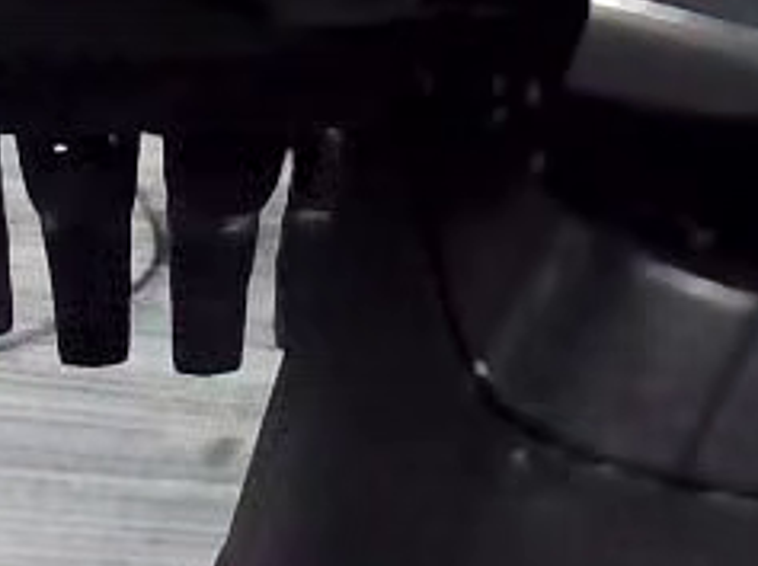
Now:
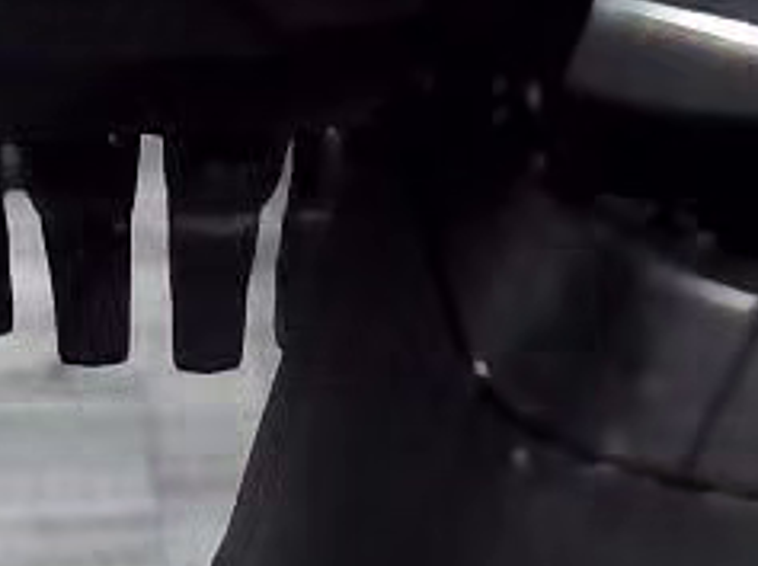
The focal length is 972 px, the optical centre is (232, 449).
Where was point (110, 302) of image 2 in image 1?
on the gripper
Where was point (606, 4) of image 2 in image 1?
on the gripper
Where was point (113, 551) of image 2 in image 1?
out of view
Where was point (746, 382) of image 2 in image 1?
on the gripper
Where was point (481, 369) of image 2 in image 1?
on the gripper
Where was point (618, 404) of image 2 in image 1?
on the gripper
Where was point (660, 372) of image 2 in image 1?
on the gripper
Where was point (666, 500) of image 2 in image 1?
on the gripper
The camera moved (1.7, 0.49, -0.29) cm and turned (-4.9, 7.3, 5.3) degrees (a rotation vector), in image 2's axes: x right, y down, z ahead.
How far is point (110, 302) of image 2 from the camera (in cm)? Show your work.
Same point in image 1: it moves with the camera, so can't triangulate
Estimated depth ≈ 16.9 cm
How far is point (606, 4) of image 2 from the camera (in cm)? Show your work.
Same point in image 1: it moves with the camera, so can't triangulate
Estimated depth ≈ 4.5 cm
